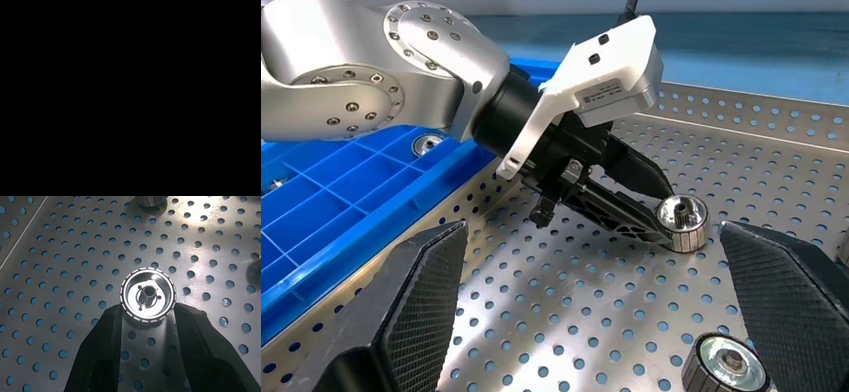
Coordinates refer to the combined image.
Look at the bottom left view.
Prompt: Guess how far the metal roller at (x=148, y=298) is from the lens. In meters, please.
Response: That's 0.102 meters.

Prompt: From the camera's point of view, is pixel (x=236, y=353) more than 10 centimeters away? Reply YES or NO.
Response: NO

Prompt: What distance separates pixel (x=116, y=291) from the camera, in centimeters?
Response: The depth is 12.6 centimeters.

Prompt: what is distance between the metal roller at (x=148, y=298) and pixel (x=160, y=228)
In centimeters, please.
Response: 7.4 centimeters

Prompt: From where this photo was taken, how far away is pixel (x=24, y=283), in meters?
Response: Estimated at 0.136 meters.

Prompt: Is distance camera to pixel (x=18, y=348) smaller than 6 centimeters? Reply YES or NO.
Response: NO

